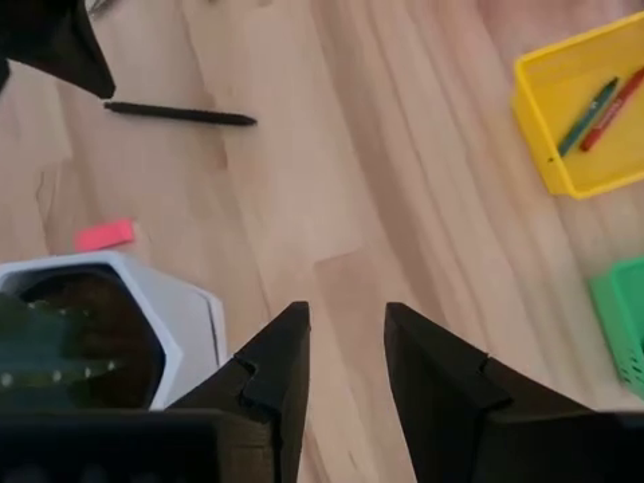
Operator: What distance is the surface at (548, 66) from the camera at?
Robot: 34.2 centimeters.
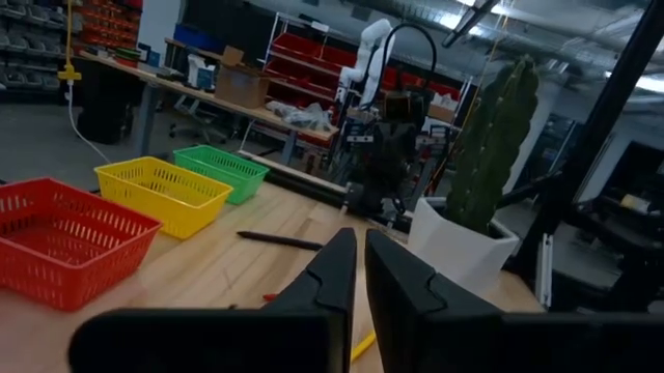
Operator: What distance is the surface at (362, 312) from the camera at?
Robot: 42.6 centimeters.
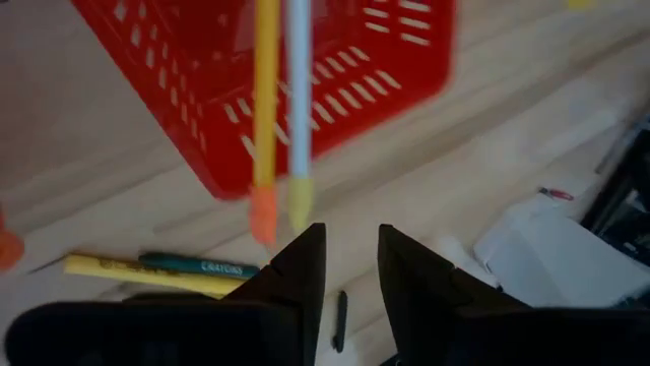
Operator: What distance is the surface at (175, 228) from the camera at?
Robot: 19.4 centimeters.
